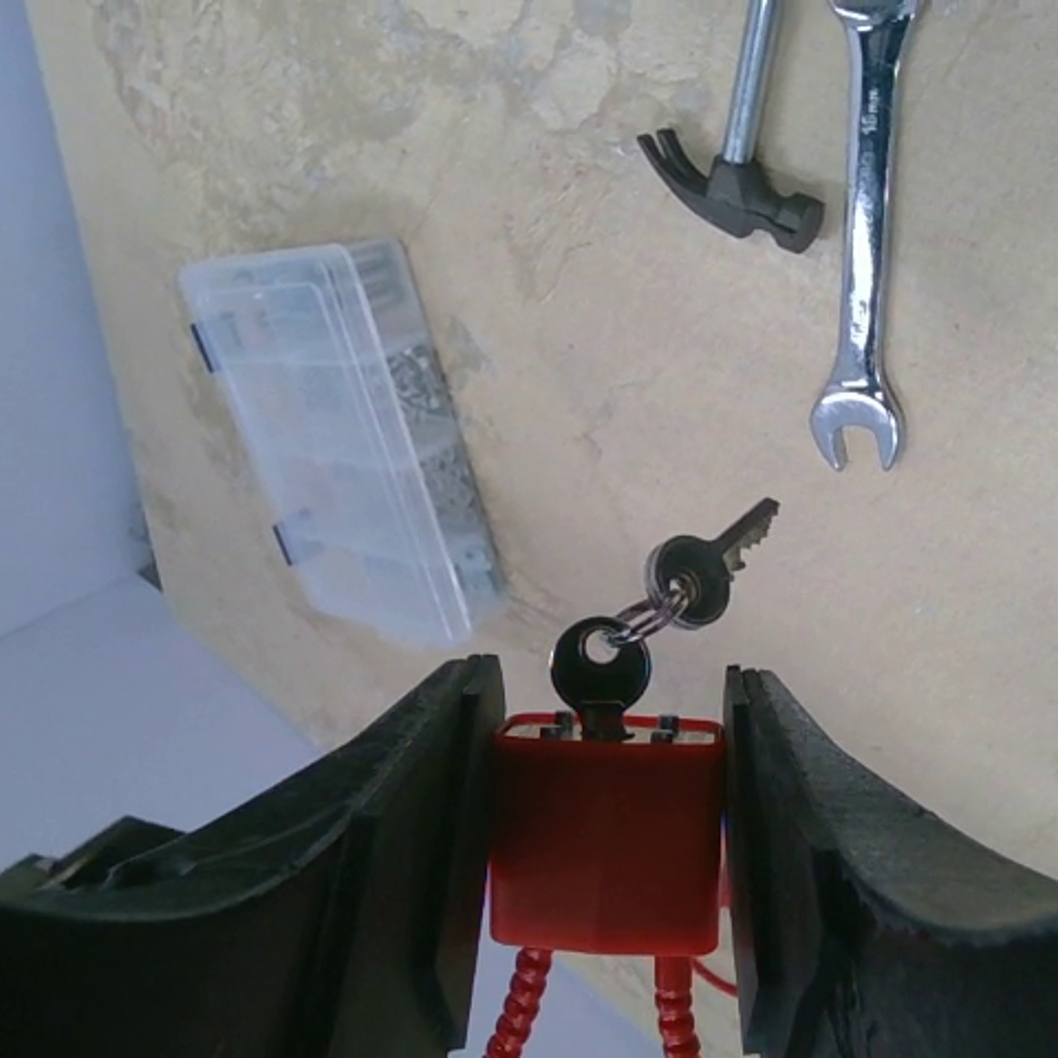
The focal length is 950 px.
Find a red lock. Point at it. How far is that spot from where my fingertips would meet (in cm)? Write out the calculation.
Where the fingertips would meet: at (613, 693), depth ≈ 14.8 cm
Red lock: at (607, 805), depth ≈ 13.1 cm
Ahead = object depth − fingertip depth = 13.1 − 14.8 = -1.7 cm
Right of the fingertips ≈ 0.0 cm
Down from the fingertips ≈ 1.3 cm
Total distance = √(ahead² + right² + down²) = √((-1.7)² + 0.0² + 1.3²) = 2.1 cm
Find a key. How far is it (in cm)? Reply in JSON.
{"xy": [699, 563], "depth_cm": 15.1}
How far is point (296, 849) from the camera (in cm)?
7.7
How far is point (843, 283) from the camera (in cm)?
30.9
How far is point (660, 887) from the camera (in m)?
0.130
